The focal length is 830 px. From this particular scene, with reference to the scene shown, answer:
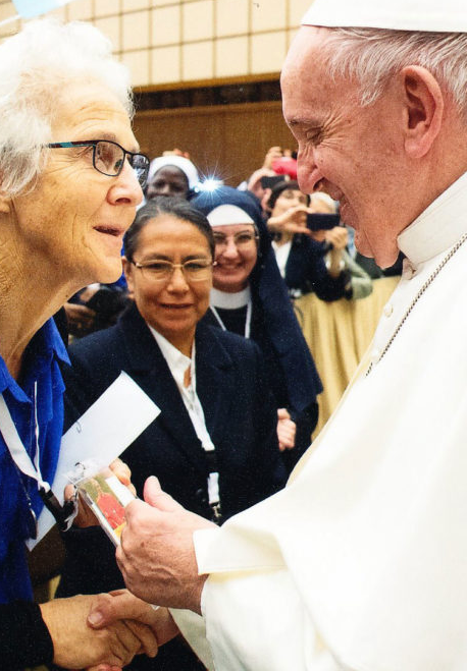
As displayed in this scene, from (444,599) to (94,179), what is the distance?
864 millimetres

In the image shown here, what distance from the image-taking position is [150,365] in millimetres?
2293

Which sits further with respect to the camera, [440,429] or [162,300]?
[162,300]

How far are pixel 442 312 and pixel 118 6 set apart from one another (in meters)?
12.4

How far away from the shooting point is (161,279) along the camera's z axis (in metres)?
2.41

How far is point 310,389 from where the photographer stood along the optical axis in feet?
10.9

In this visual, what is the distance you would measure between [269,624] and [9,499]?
518mm

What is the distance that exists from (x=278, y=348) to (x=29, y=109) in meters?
2.12

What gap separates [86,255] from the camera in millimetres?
1399

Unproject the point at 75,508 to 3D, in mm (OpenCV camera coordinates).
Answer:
(-302, 332, 1571)

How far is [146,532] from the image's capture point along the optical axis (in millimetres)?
1326

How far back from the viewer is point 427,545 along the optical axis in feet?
3.33

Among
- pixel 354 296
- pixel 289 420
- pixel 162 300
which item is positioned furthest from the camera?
pixel 354 296

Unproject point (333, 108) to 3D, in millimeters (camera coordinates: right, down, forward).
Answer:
(163, -370, 1352)

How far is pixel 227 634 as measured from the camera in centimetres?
113

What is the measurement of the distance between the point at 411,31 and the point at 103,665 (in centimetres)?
118

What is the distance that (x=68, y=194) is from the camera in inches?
54.5

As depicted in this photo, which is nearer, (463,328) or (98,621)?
(463,328)

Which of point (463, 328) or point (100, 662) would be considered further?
point (100, 662)

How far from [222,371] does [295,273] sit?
1.94 meters

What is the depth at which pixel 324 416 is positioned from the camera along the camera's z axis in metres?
4.45

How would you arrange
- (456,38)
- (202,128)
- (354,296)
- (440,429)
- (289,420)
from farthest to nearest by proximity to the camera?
(202,128), (354,296), (289,420), (456,38), (440,429)

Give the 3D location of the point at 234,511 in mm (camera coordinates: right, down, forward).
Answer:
(1, 491, 2302)
